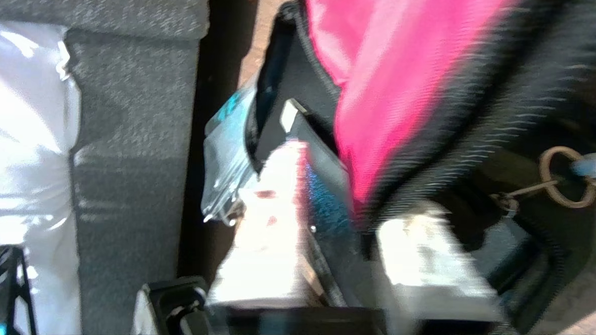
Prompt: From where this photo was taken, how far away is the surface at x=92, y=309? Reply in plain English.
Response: I'd say 75.6 centimeters.

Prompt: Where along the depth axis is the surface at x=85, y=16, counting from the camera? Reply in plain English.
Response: Depth: 50.5 centimeters.

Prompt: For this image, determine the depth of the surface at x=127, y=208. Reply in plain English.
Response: Roughly 70.6 centimeters.

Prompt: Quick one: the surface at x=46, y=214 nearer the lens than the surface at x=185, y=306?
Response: no

